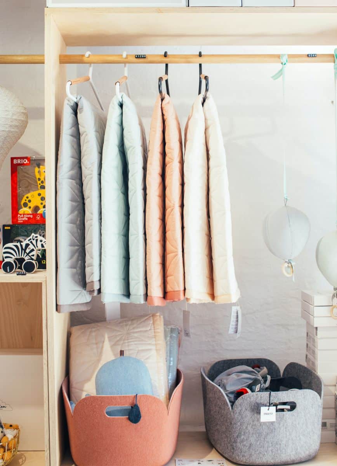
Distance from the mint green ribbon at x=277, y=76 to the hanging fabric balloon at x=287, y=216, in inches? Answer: About 17.0 inches, straight-line.
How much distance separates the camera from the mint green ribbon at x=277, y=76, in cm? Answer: Its depth is about 186.5 centimeters.
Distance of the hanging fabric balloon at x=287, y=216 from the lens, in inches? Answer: Close to 71.5 inches.
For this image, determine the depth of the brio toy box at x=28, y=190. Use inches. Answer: Roughly 72.6 inches.
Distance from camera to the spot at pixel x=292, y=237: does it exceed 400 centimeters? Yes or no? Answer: No
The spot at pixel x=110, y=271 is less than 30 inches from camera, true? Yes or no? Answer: No
